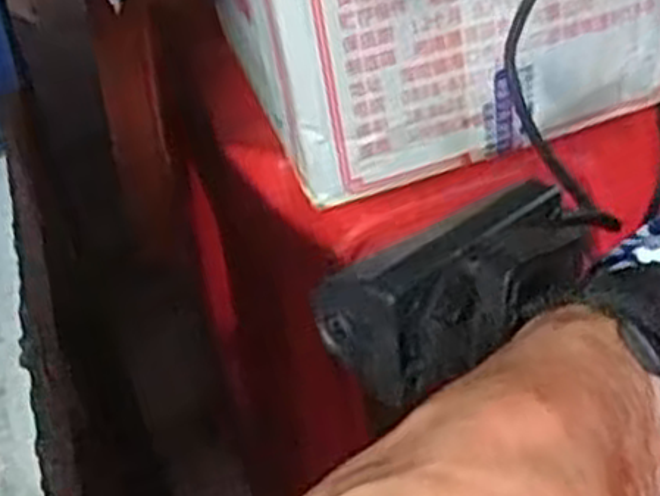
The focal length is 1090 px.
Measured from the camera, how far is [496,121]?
1.899 ft

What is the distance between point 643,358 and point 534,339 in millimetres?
25

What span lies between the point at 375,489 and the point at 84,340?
1158 millimetres

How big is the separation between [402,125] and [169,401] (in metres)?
0.678

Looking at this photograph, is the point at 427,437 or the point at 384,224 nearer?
the point at 427,437

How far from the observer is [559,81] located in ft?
1.874

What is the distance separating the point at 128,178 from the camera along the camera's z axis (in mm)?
1306

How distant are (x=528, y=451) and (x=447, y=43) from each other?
372 mm

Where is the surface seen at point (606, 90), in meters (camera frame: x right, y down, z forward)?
(0.148, -0.084, 0.586)

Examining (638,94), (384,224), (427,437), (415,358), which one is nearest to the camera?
(427,437)

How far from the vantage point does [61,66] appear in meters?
1.618

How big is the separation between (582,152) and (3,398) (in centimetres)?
45.0

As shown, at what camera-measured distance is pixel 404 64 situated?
0.539m

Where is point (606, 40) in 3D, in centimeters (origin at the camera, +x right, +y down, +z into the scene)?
(14.2, -10.7, 56.3)

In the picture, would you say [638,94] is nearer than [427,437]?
No

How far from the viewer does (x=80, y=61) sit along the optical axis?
1.623m

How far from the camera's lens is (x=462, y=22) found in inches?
20.98

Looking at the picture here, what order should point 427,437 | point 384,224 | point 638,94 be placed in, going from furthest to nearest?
point 384,224
point 638,94
point 427,437

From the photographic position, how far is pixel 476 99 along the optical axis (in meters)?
0.566

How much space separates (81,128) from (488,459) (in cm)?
155.1

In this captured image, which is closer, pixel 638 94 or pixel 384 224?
pixel 638 94

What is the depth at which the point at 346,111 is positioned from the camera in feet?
1.797

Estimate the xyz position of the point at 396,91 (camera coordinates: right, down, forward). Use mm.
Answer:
(33, -79, 549)
